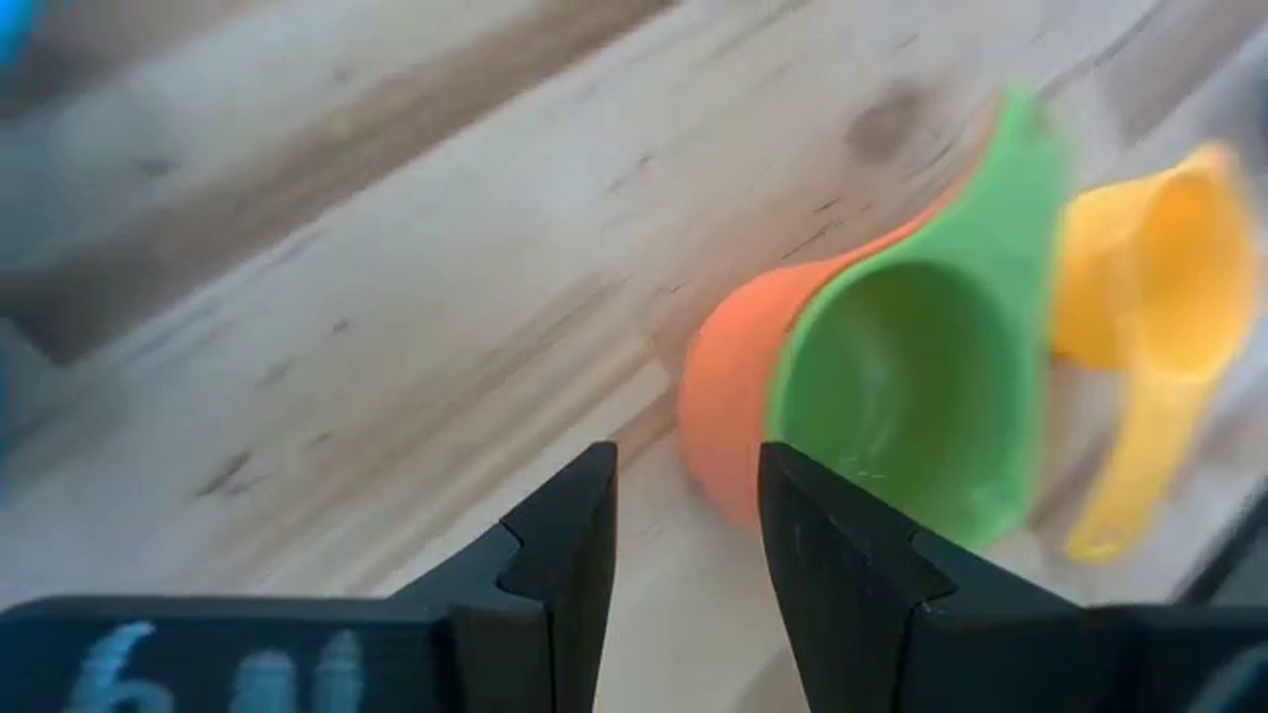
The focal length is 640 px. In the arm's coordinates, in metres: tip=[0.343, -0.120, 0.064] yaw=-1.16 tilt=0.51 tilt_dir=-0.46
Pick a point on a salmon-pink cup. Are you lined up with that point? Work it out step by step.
Salmon-pink cup: at (724, 407)
Going straight down, the gripper lands at: (570, 424)
Gap right in the picture ≈ 0.027 m
Gap up in the picture ≈ 0.007 m
Picture right, in the arm's axes = (cos(yaw), sin(yaw)) = (cos(-1.16), sin(-1.16)) = (0.399, -0.917)
Picture up, in the arm's axes = (-sin(yaw), cos(yaw)) = (0.917, 0.399)
Move = gap right × picture right + gap up × picture up = 0.027 × (0.399, -0.917) + 0.007 × (0.917, 0.399) = (0.017, -0.022) m
Goal = tip + move = (0.343, -0.120) + (0.017, -0.022) = (0.360, -0.142) m
Length of the move = √(0.017² + (-0.022)²) = 0.028 m
Lined up (within 0.02 m)? 0.028 ≥ 0.02, so no
